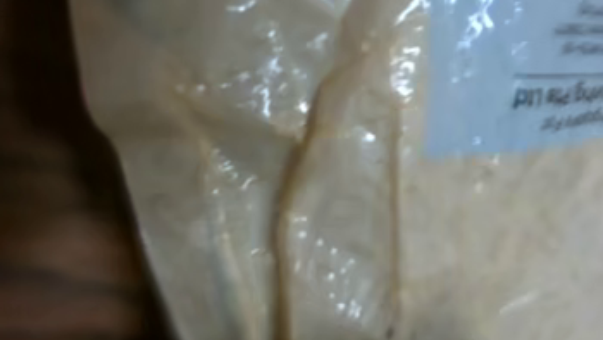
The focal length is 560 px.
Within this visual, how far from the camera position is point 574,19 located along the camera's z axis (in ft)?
0.388

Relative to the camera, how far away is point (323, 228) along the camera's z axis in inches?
3.45

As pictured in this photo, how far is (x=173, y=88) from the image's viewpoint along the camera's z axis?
80mm

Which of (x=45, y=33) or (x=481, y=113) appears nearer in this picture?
(x=45, y=33)

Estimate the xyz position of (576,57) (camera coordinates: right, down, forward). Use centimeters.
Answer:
(6.2, -2.5, 11.9)

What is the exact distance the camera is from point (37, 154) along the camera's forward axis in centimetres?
8.2

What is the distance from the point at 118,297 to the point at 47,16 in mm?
43

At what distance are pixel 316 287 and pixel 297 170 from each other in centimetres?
1.8

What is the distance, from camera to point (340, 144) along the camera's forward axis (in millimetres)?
89

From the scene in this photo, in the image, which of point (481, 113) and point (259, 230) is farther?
point (481, 113)

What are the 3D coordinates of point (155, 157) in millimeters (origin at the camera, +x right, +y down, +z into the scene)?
(-20, -2, 82)

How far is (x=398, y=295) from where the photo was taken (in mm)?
93

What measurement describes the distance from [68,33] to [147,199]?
2.5 cm

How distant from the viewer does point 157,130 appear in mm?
81

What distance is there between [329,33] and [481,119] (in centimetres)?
3.7

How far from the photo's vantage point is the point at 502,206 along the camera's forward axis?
0.110m

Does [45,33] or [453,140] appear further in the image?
[453,140]

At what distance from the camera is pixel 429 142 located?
0.100 metres

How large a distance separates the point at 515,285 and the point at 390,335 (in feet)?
0.120

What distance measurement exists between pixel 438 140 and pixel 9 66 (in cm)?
6.9

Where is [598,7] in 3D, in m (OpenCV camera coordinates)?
(0.069, -0.037, 0.122)
